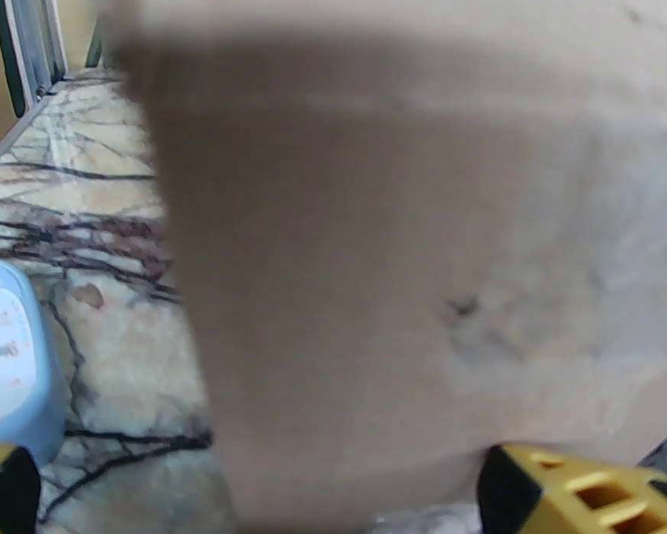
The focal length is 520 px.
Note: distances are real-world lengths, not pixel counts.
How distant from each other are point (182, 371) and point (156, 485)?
0.05 metres

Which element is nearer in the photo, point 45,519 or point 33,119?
point 45,519

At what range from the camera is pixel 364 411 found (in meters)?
0.08

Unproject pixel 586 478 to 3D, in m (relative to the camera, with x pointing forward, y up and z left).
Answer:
(0.080, -0.039, -0.048)

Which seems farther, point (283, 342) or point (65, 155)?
point (65, 155)

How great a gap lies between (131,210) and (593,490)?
0.856 ft

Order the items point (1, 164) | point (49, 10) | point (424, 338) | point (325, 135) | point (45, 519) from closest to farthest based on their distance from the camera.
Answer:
point (325, 135) < point (424, 338) < point (45, 519) < point (1, 164) < point (49, 10)

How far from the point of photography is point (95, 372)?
19.8cm

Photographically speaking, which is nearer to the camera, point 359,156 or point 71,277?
point 359,156

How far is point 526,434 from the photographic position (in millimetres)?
94

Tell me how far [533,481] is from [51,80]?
1.699 feet

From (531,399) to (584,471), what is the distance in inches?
0.76

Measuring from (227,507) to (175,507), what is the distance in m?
0.02

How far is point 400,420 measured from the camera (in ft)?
0.27

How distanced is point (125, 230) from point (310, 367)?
221 millimetres

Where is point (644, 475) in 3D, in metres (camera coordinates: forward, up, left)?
(0.073, -0.038, -0.058)

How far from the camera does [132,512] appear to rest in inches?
6.26

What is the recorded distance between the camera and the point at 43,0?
1.227 ft

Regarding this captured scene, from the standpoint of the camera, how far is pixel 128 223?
264 millimetres

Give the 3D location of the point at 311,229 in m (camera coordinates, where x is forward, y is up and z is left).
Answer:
(0.052, 0.004, 0.002)

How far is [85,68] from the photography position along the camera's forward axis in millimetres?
398

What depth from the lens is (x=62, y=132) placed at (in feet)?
1.05

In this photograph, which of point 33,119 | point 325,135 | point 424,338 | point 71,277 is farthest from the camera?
point 33,119
